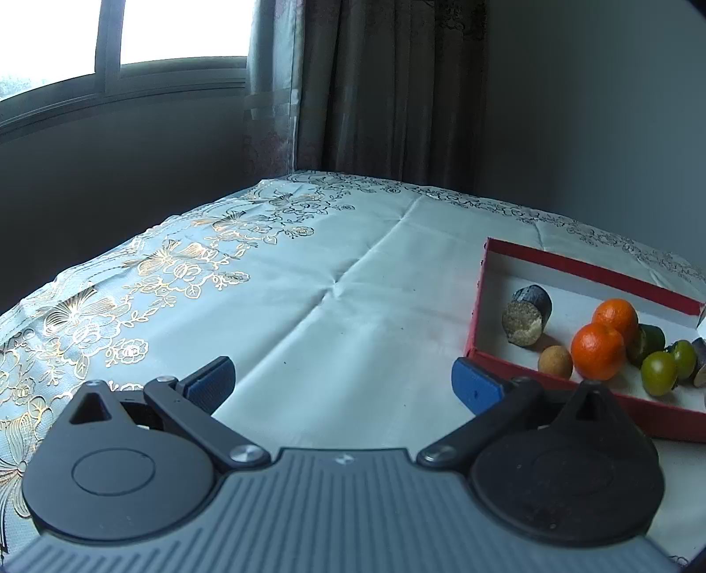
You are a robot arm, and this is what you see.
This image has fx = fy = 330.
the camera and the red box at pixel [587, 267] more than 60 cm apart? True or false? false
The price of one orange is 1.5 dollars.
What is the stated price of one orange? The stated price of one orange is 1.5 dollars.
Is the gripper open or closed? The gripper is open.
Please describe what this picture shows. The picture shows a robotic gripper in front of a table covered with a pale, gold-patterned cloth, on which a red-edged box holds orange, green and brown fruit-like items, with a window and curtains in the background.
